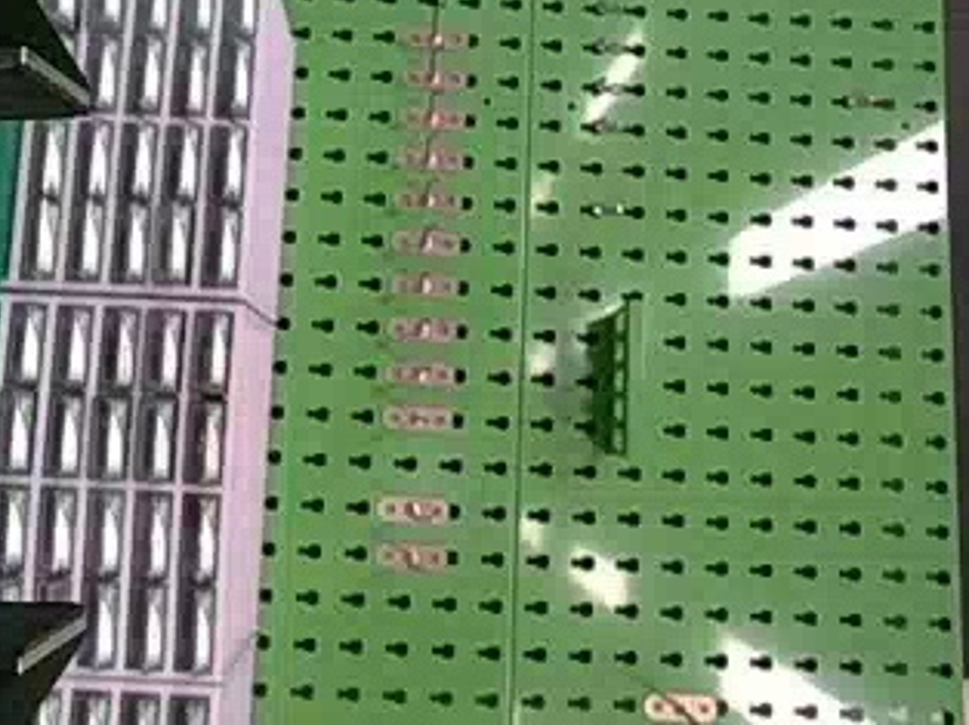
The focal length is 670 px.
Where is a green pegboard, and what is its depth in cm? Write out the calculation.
Position in the image: (708, 556)
Endpoints: (282, 354), (948, 354)
Size in the image = 948 - 282 = 666 px
True size ≈ 76.5 cm
Depth = focal length * true size / size in the image = 670 * 76.5 / 666 = 77.0 cm
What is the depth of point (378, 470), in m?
0.74
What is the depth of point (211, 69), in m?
0.62
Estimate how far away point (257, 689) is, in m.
0.72
